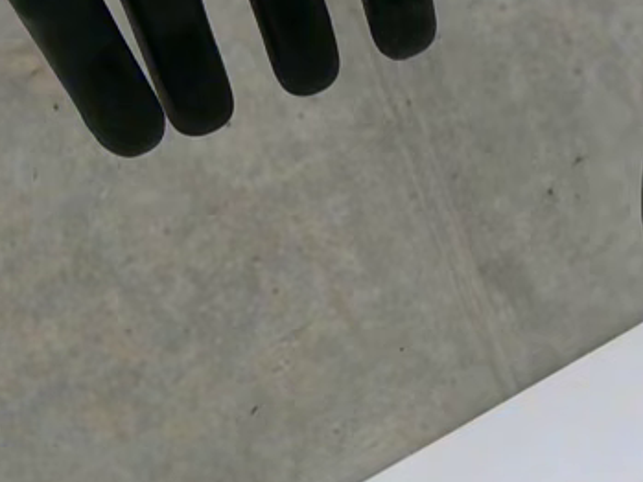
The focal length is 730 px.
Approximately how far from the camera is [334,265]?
0.59 meters

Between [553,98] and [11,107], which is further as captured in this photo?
[553,98]

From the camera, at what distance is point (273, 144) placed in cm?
56.5

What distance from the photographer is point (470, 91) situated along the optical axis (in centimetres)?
60.0

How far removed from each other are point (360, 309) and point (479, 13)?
0.27 m

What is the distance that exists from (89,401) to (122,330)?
59 millimetres

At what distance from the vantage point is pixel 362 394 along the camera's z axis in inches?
24.16

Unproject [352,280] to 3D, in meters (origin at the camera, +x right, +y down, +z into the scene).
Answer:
(0.026, 0.032, 0.597)

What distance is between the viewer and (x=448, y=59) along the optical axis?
1.938ft

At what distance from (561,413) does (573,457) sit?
0.06m

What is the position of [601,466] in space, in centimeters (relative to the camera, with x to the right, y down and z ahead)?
(20.3, 16.3, 52.5)

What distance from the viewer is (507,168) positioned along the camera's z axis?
61.8 centimetres

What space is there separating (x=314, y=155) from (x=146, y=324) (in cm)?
18.3

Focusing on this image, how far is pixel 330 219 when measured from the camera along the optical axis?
0.59 meters

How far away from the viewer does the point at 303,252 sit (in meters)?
0.58

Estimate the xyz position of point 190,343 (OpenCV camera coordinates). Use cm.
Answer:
(-10.1, 7.8, 57.2)

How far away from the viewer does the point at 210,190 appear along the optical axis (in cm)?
55.9

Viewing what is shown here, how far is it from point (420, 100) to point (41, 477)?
0.41 m

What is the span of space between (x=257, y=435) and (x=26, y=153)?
280 millimetres

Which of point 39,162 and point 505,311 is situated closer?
point 39,162

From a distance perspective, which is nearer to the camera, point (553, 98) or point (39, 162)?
point (39, 162)
